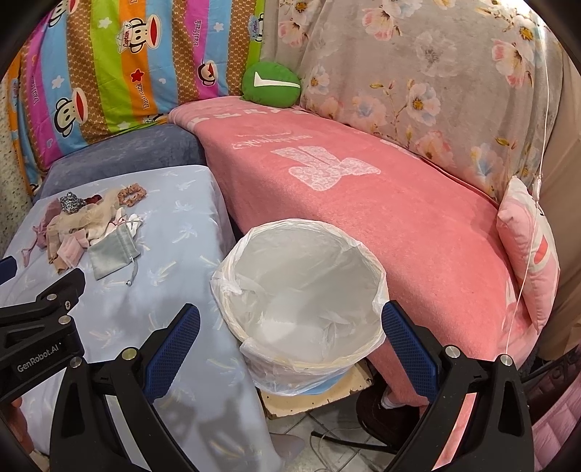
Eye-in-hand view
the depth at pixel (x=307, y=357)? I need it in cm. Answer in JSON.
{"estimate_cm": 45.7}
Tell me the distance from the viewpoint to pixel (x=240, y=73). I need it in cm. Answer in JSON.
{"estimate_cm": 101.1}
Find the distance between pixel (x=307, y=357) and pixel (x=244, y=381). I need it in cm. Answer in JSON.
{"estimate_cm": 27.5}
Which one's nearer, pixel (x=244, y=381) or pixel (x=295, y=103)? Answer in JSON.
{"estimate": "pixel (x=244, y=381)"}
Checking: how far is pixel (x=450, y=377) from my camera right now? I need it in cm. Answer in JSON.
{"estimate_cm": 5.1}
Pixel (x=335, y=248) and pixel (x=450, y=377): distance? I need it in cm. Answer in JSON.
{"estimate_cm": 34.7}
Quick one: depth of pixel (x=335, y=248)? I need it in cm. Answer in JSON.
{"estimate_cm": 39.6}
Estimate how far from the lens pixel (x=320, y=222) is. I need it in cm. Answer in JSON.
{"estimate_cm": 38.8}
